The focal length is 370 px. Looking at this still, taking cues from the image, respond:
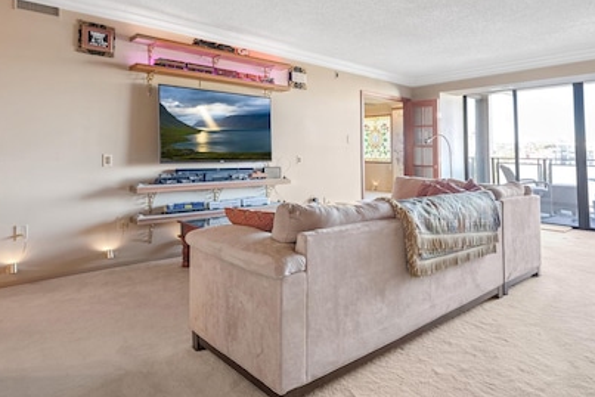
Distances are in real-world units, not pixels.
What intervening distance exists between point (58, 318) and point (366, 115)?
7409 mm

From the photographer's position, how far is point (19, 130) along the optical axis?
323 centimetres

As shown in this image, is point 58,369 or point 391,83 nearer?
point 58,369

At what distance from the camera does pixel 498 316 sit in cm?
254

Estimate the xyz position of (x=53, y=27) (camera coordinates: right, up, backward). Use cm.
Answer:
(-219, 157, -329)

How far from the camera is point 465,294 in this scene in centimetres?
252

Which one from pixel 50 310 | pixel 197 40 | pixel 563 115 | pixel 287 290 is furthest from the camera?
pixel 563 115

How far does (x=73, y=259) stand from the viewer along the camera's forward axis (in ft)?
11.7

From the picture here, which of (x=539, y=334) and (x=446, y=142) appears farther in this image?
(x=446, y=142)

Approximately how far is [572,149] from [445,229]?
4.68 meters

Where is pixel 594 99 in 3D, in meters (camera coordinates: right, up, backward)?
(4.39, 1.47, -5.09)

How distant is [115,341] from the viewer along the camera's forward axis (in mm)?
2322

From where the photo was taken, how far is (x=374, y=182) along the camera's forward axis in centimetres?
856

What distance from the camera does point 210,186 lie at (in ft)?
13.5

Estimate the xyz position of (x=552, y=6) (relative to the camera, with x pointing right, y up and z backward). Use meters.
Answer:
(2.48, 1.86, -3.26)

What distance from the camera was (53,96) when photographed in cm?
335

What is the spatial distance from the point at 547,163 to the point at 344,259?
556cm

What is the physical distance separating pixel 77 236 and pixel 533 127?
21.5 ft

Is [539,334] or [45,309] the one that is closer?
[539,334]

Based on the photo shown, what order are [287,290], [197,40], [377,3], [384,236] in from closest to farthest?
[287,290] < [384,236] < [377,3] < [197,40]

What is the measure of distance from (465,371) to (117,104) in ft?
12.0

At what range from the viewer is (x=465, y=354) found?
2.08 metres

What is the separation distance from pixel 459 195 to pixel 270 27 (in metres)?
2.84
